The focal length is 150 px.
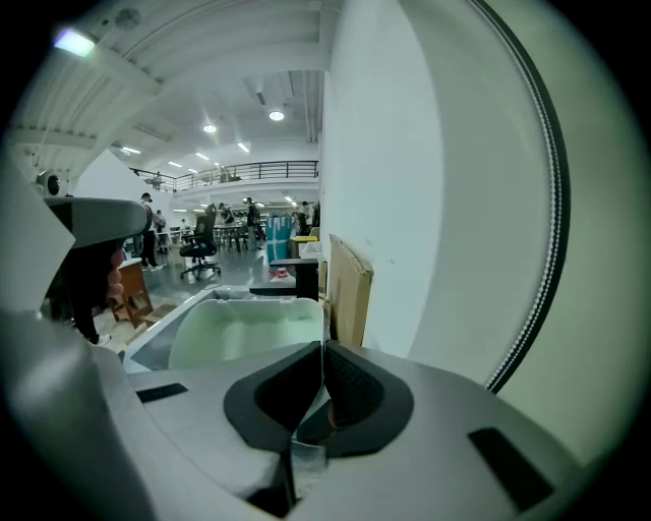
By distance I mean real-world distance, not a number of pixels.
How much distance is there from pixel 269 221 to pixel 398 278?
2770 mm

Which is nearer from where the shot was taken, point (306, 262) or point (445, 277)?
point (445, 277)

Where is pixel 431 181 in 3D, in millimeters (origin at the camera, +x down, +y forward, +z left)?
(-49, 77, -65)

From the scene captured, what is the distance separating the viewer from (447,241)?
2.80 inches

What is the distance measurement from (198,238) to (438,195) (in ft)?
9.441

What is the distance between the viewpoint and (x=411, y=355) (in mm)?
99

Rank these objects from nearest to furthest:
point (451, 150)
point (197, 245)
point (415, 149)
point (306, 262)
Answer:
1. point (451, 150)
2. point (415, 149)
3. point (306, 262)
4. point (197, 245)

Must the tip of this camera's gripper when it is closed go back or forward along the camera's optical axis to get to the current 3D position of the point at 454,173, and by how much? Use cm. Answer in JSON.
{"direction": "back", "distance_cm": 4.7}

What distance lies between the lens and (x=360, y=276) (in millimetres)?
184

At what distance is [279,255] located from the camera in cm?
273.5

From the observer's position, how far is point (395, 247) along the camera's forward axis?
13.0cm

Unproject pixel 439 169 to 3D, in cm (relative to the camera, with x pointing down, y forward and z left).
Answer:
(-5.3, 6.8, -6.5)

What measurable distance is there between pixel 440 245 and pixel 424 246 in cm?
1.4

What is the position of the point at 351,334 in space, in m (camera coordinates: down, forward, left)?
(0.115, 0.225, -0.039)

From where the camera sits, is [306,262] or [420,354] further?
[306,262]

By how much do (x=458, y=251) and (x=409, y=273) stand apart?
0.044 metres

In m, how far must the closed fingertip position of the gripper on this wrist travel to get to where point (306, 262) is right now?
0.222

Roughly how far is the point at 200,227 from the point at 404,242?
3.026 m

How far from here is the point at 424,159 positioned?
0.262 feet

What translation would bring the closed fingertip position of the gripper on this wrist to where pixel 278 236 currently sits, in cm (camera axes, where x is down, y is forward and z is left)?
(-48.8, 252.5, 85.0)

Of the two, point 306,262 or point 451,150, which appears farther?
point 306,262

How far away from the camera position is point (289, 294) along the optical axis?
0.330 metres

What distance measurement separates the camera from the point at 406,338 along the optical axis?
0.342ft

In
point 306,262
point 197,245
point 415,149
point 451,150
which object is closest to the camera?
point 451,150

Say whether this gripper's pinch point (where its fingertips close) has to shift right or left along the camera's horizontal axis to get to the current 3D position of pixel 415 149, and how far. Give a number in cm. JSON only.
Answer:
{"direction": "right", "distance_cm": 7.2}

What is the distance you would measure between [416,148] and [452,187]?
0.049 m

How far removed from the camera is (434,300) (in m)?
0.081
